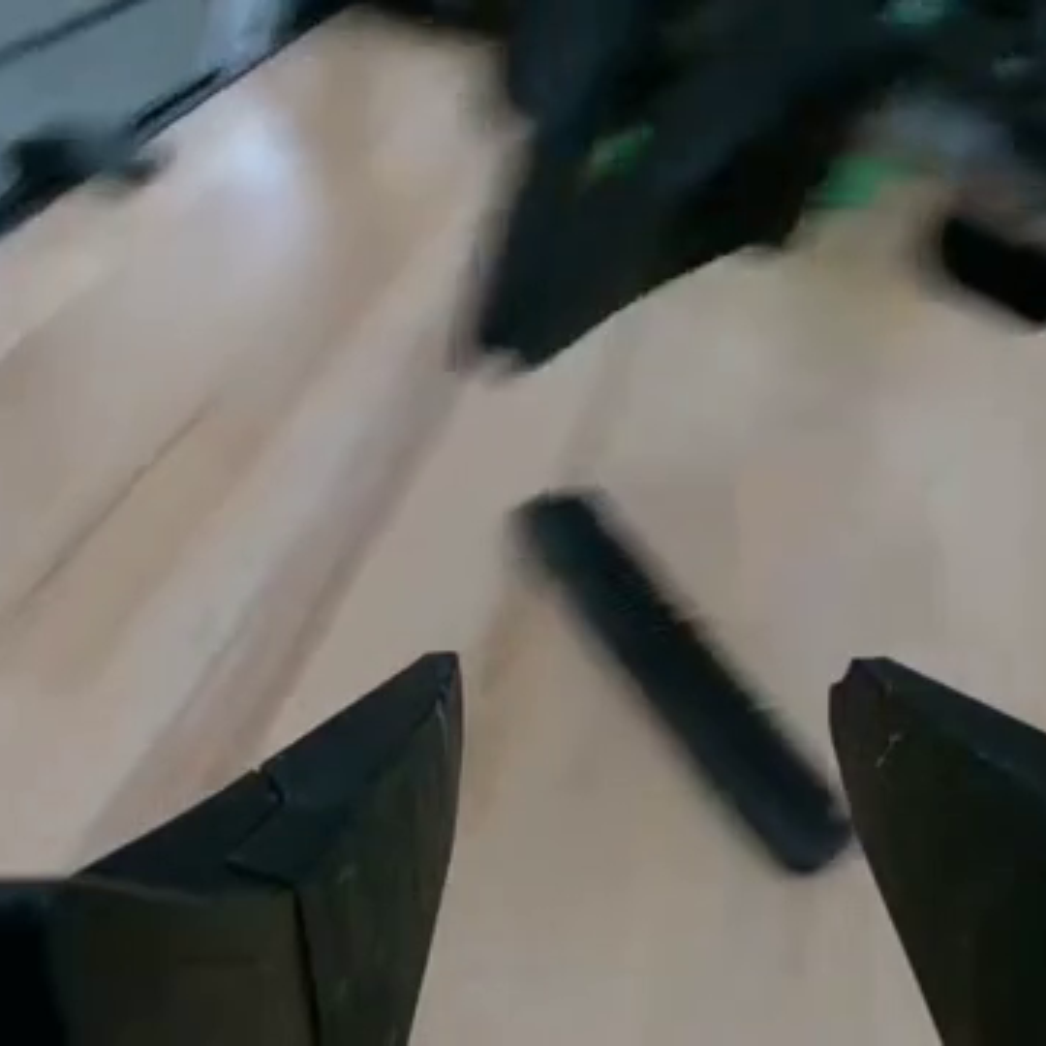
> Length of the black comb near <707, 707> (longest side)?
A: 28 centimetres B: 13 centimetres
B: 13 centimetres
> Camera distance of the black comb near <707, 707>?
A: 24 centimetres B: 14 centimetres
A: 24 centimetres
